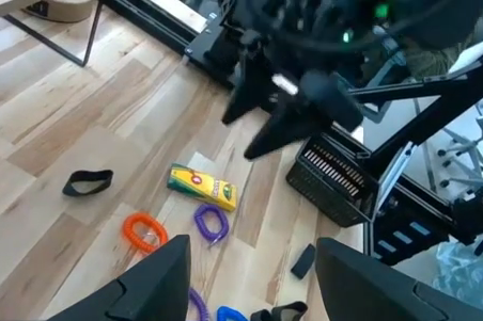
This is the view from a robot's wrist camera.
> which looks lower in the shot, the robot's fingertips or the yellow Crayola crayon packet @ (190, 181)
the robot's fingertips
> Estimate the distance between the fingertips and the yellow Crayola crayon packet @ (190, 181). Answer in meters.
roughly 0.35 meters
